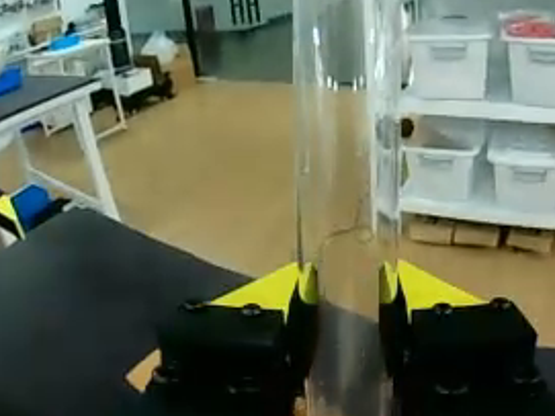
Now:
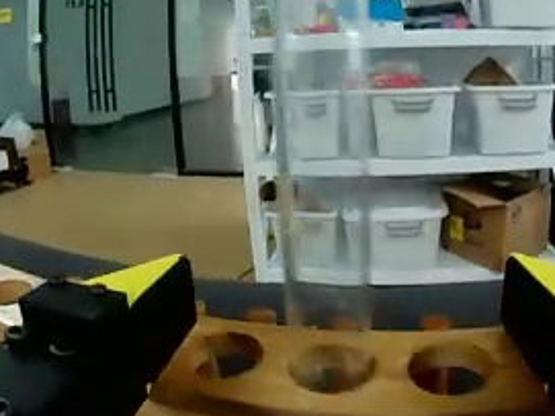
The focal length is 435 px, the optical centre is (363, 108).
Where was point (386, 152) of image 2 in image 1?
[519, 98]
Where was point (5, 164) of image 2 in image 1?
[149, 81]
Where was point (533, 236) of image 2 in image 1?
out of view
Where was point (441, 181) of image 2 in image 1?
out of view
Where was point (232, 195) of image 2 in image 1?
hidden
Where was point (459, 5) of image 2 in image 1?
out of view
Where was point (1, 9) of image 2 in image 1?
out of view
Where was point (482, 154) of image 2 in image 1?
out of view
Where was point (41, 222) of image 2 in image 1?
[184, 135]
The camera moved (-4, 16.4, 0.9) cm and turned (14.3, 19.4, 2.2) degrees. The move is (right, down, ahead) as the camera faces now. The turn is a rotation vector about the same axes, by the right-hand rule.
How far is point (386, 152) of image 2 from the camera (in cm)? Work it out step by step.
In image 1: (519, 98)
Lens distortion: too large to triangulate
Estimated depth ≈ 141.4 cm
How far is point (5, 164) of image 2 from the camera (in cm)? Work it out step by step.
In image 1: (149, 81)
Lens distortion: too large to triangulate
Estimated depth ≈ 267.4 cm
